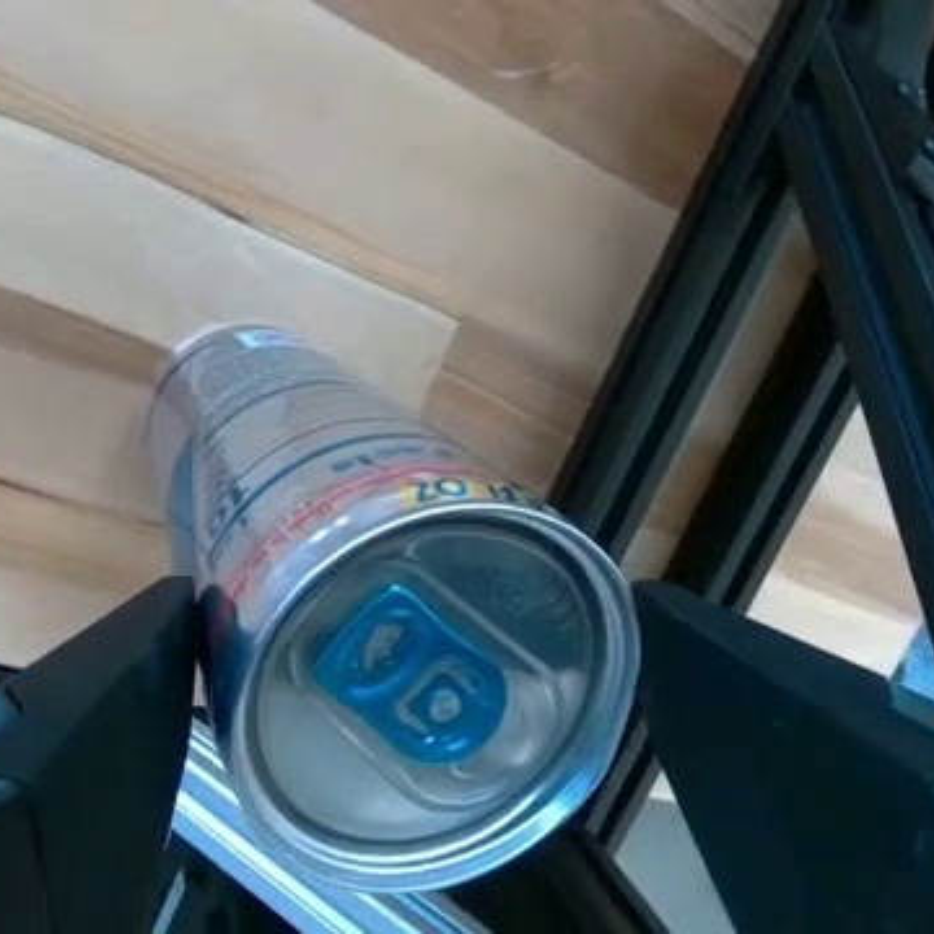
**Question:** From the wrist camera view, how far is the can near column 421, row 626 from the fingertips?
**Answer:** 0.013 m

